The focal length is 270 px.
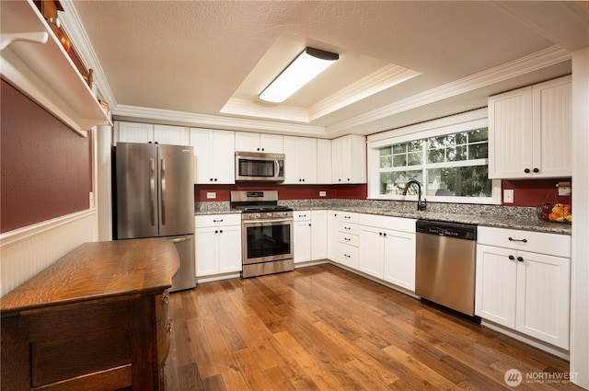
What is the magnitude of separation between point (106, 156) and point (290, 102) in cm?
236

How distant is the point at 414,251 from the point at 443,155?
53.6 inches

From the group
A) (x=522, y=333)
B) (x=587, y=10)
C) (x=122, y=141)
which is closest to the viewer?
(x=587, y=10)

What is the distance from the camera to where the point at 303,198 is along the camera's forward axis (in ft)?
16.1

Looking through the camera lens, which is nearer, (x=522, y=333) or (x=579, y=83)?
(x=579, y=83)

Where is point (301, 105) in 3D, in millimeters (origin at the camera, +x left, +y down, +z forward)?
(-101, -1316, 3904)

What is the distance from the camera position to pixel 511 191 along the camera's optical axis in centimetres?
274

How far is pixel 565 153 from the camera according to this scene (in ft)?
7.13

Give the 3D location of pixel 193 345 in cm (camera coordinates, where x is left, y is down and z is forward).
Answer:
(82, 122, 217)

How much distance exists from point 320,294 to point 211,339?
1381 mm

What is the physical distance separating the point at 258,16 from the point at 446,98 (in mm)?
2064

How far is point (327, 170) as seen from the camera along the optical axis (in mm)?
4840

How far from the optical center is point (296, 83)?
2.85 meters

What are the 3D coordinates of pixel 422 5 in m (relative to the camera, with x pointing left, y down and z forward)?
(-0.74, -1.10, 1.55)

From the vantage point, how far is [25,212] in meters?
1.13

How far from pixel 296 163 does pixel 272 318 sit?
8.77 ft

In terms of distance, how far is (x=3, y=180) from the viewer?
99 centimetres

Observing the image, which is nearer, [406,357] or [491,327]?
[406,357]

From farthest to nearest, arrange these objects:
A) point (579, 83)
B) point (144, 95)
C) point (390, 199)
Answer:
point (390, 199) > point (144, 95) > point (579, 83)

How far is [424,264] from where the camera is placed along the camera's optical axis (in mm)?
2898

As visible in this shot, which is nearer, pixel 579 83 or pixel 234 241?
pixel 579 83

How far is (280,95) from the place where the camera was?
3186 mm

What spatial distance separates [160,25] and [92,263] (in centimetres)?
148
